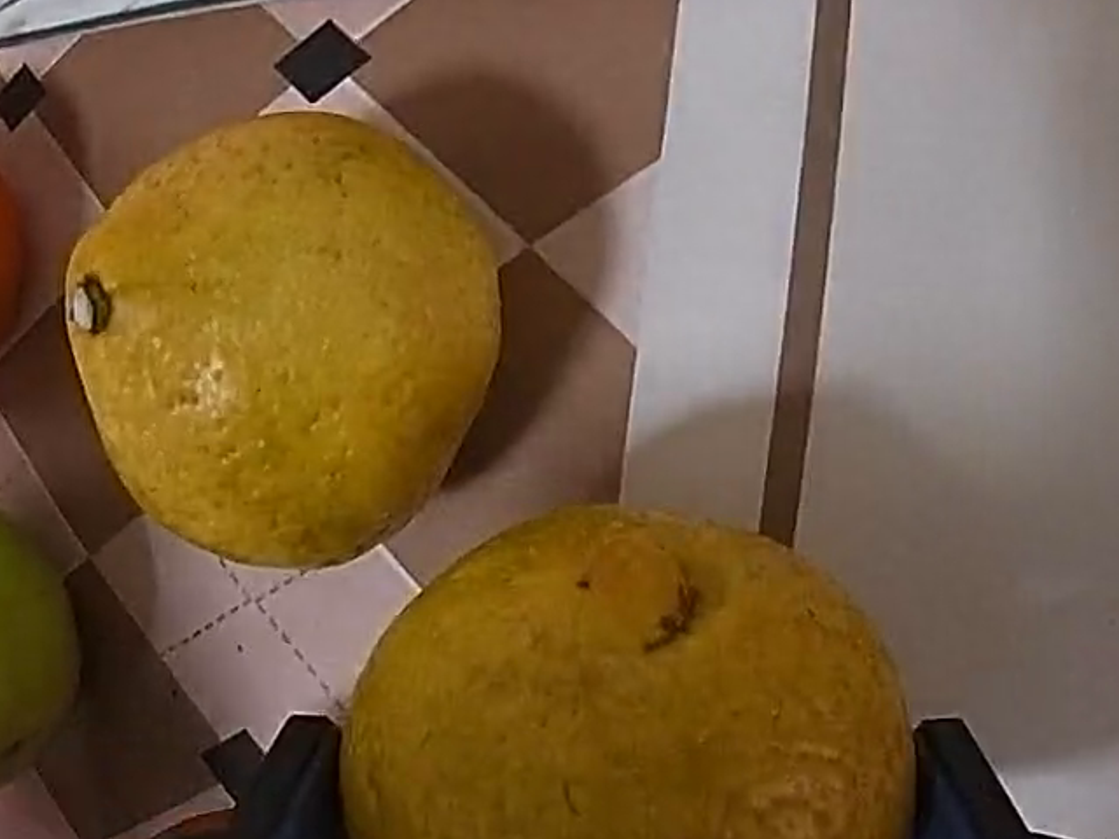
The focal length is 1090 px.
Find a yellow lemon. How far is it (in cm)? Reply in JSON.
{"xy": [625, 775], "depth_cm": 8.7}
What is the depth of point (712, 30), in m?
0.143
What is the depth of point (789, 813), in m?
0.088
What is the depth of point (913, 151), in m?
0.134
